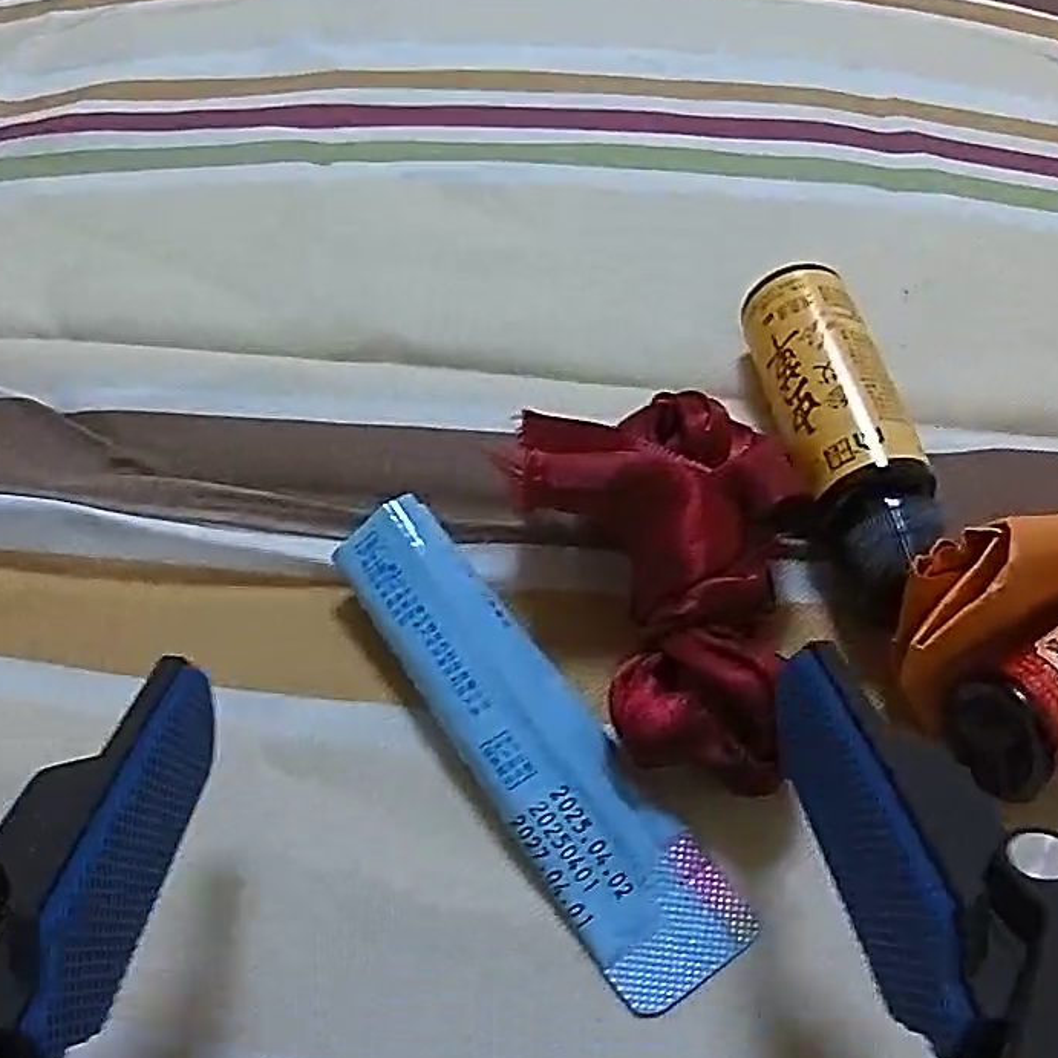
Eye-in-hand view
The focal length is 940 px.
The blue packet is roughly 20 millimeters across.
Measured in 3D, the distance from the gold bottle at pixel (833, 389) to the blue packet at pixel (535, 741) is 81 millimeters.
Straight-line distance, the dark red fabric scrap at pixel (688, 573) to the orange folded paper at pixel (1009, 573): 48 millimeters.
